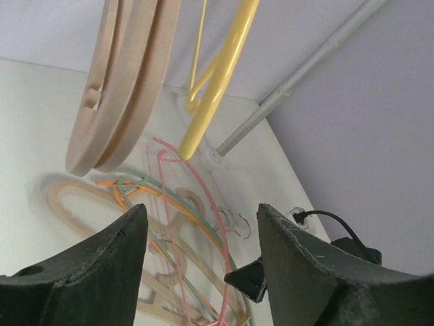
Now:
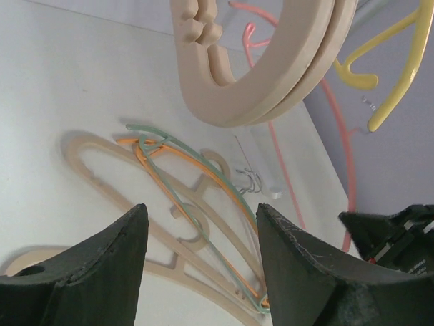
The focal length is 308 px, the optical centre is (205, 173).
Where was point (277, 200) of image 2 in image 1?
[252, 233]
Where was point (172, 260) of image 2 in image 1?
[150, 295]
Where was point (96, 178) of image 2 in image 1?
[76, 221]
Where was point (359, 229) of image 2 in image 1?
hidden
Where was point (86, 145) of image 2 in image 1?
[67, 190]
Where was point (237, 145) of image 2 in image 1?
[211, 183]
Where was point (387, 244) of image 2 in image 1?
hidden
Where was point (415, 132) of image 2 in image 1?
[376, 163]
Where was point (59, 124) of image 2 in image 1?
[41, 171]
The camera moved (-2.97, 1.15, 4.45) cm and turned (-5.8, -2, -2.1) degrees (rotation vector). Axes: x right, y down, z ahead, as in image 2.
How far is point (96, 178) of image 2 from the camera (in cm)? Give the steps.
Match in image 1: (76, 221)
Lens distortion: small
With the camera's turn undone = (76, 221) rotated by (5.8, 2, 2.1) degrees = (89, 185)
Shift in x = 89 − 96 = -7 px, too small to triangulate
Estimated depth ≈ 46.1 cm
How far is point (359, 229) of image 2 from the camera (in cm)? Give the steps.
Match in image 1: hidden, so can't triangulate
Estimated depth ≈ 42.1 cm
